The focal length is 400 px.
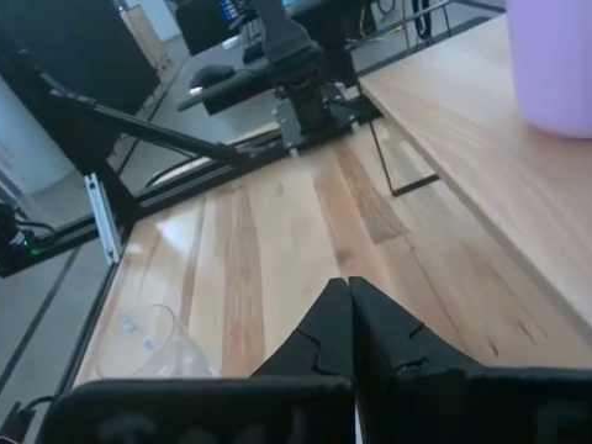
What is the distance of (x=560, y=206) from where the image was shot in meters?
0.18

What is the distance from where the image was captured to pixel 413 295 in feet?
1.18

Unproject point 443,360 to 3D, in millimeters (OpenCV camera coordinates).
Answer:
(23, 21, 61)

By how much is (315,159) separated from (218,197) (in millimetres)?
169

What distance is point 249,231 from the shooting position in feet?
1.79

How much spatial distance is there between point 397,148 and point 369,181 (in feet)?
0.26

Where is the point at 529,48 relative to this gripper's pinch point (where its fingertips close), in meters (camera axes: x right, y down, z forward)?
(0.101, -0.103, 0.083)

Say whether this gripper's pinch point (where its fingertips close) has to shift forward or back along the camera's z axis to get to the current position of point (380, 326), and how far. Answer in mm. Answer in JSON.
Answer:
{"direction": "back", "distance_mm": 34}

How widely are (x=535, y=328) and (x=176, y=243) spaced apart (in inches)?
18.50

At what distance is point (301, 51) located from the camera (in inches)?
23.01

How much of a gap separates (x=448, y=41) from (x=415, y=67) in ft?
0.20

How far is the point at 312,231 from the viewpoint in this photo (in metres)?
0.49

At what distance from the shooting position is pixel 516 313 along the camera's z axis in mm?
306

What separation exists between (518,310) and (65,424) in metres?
0.34

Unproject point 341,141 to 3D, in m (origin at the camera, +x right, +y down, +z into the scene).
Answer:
(0.073, -0.130, 0.647)

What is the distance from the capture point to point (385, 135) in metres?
0.60

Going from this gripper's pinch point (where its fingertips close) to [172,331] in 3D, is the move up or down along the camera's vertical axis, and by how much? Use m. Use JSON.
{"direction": "down", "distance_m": 0.077}

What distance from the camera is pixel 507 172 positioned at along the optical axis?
20.9 cm

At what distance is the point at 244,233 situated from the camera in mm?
545

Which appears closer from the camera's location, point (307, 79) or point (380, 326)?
point (380, 326)

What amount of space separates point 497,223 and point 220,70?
91.7 cm

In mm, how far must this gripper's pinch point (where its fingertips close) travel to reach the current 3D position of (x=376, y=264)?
305

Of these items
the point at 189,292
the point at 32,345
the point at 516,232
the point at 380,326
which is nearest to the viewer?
the point at 380,326

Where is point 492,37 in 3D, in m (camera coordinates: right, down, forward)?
(0.179, -0.168, 0.360)

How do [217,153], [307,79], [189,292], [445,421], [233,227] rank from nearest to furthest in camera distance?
[445,421] < [189,292] < [233,227] < [307,79] < [217,153]

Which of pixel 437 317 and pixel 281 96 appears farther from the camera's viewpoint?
pixel 281 96

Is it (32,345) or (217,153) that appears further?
(32,345)
